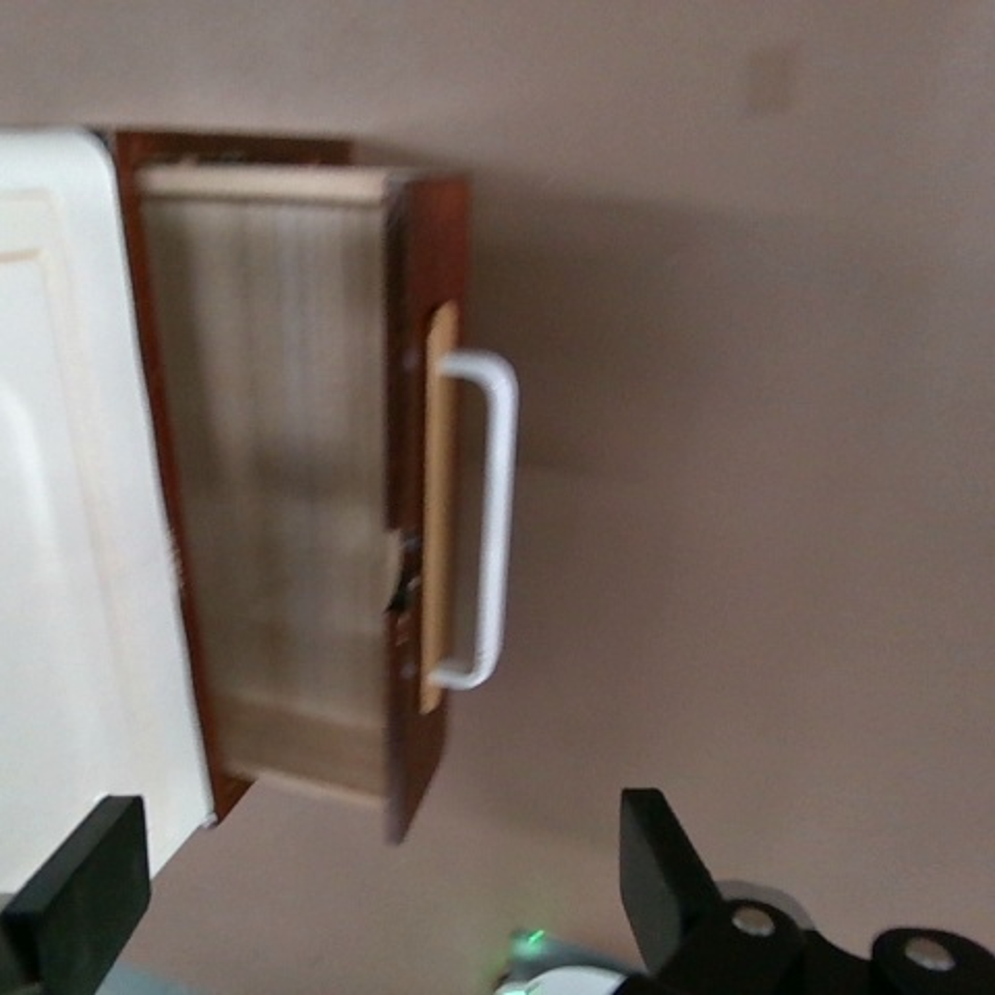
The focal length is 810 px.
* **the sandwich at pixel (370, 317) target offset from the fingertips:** Not in view
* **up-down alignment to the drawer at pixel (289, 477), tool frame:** Up by 3.2 cm
